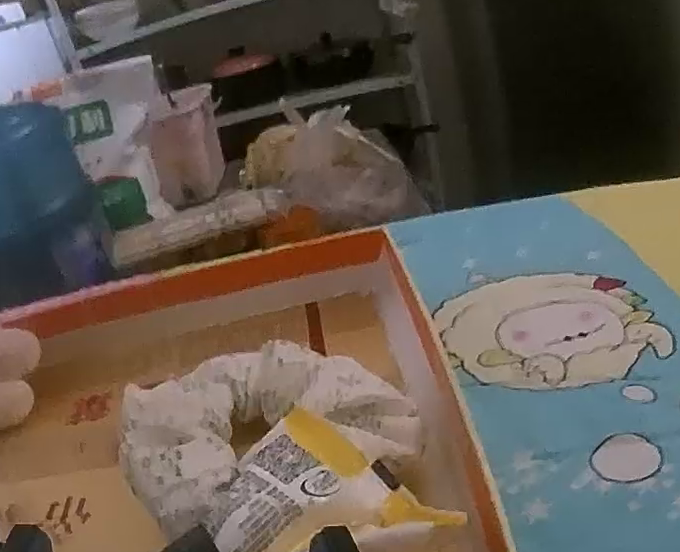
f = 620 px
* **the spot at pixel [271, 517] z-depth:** 5.3 in
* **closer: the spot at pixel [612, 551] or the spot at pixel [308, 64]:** the spot at pixel [612, 551]
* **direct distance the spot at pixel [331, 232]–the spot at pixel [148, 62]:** 21.2 in
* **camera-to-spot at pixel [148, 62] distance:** 45.0 in
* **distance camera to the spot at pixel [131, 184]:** 46.2 in
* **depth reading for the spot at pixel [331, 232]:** 37.7 in
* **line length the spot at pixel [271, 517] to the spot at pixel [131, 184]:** 44.8 in
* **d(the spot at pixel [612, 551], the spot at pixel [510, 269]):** 6.5 in
